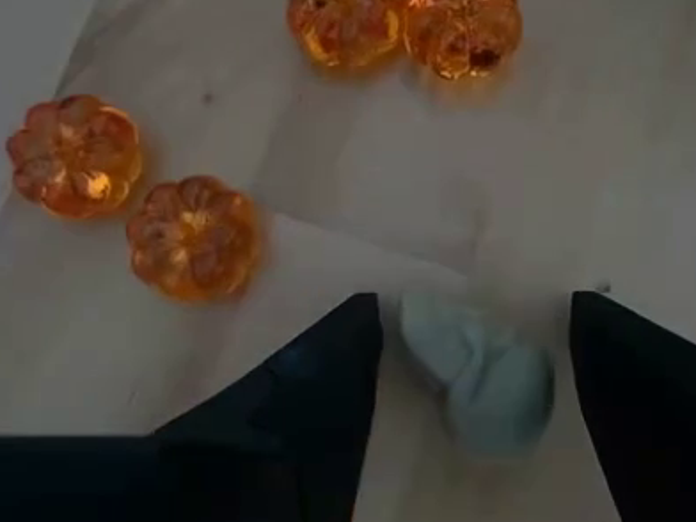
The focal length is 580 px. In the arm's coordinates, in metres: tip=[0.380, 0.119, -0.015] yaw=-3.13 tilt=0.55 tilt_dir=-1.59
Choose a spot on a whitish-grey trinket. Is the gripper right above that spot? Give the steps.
Whitish-grey trinket: pixel (476, 370)
Going straight down, the gripper lands at: (473, 314)
Offset right in the image: about -0.001 m
Offset up in the image: about -0.009 m
Image right, in the arm's axes = (cos(yaw), sin(yaw)) = (cos(-3.13), sin(-3.13)) = (-1.000, -0.012)
Image up, in the arm's axes = (-sin(yaw), cos(yaw)) = (0.012, -1.000)
Move = offset right * image right + offset up * image up = -0.001 * (-1.000, -0.012) + (-0.009) * (0.012, -1.000) = (0.001, 0.009) m
Target = tip + move = (0.380, 0.119) + (0.001, 0.009) = (0.381, 0.128) m
Length of the move = sqrt(0.001^2 + 0.009^2) = 0.009 m
Lined up (within 0.02 m)? 0.009 < 0.02, so yes
